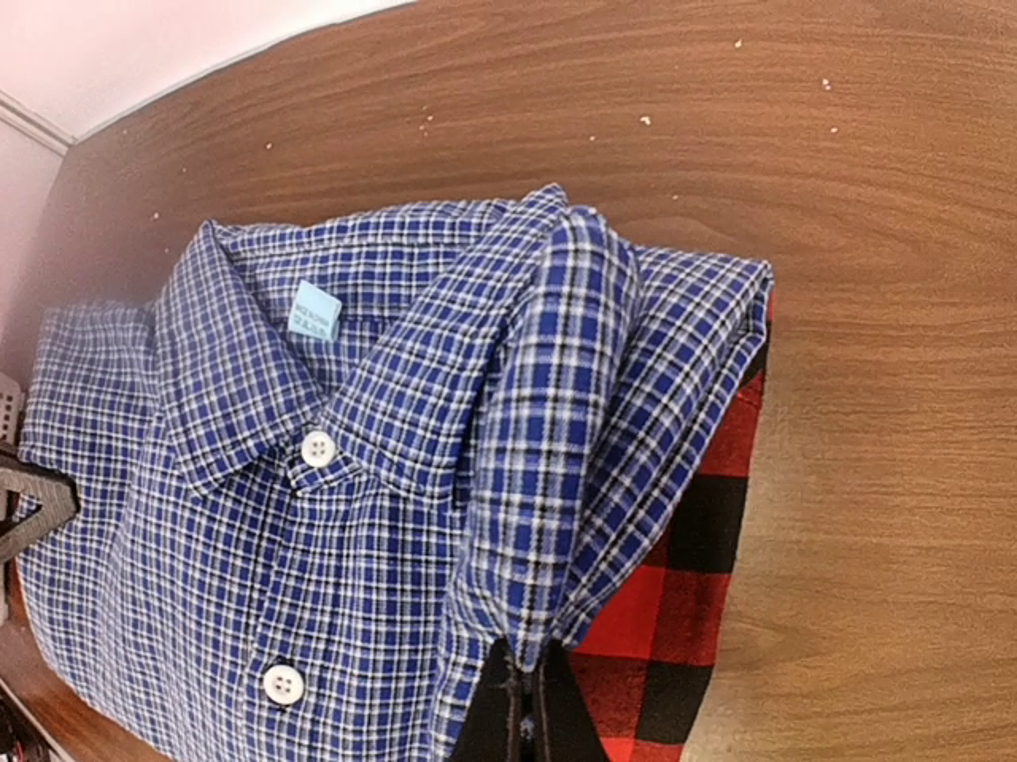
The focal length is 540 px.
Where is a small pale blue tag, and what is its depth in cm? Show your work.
Location: (315, 310)
Edges: (309, 335), (322, 290)
Span in the image = √((322 − 309)² + (335 − 290)²) = 47 px
True span ≈ 1.7 cm
Distance = focal length × true span ÷ span in the image = 540 × 1.7 ÷ 47 = 19.5 cm
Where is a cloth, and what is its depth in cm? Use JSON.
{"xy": [520, 389], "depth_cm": 10.2}
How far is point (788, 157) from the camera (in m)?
0.241
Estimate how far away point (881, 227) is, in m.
0.219
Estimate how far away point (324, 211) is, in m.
0.322
